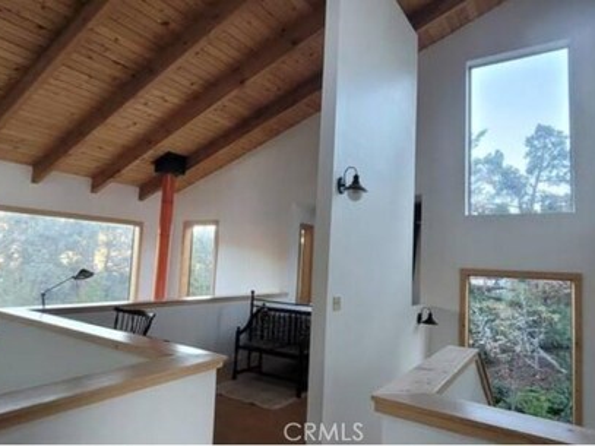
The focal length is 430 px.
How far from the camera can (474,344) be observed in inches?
194

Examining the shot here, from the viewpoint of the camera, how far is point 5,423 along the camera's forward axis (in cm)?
124

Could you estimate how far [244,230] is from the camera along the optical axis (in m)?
6.44

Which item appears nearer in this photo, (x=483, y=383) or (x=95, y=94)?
(x=483, y=383)

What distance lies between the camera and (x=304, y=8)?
13.7 feet

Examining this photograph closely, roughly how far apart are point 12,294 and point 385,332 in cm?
453

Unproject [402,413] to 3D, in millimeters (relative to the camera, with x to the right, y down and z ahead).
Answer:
(339, 610, 1381)

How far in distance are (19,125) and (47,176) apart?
104cm

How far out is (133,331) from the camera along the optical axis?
3.68m

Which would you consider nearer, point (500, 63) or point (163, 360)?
point (163, 360)

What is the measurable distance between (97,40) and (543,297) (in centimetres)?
511

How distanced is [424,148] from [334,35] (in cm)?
286

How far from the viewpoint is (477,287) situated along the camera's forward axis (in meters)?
4.96

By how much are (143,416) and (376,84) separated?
290 cm

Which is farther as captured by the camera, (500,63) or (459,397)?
(500,63)

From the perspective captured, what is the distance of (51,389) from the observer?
1424 millimetres

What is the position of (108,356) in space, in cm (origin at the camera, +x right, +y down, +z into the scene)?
(-94, 67, 220)

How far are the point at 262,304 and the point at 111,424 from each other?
3.27 m

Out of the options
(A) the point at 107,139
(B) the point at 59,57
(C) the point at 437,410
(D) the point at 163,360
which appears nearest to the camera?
(C) the point at 437,410

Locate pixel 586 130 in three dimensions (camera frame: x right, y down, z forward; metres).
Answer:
(3.06, -0.97, 4.48)

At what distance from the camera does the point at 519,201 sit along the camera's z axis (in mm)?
4803

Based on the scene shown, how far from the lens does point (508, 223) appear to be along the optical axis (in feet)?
15.8

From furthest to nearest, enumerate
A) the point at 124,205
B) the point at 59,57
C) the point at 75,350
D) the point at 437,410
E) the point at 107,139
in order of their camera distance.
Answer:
the point at 124,205 > the point at 107,139 > the point at 59,57 > the point at 75,350 > the point at 437,410
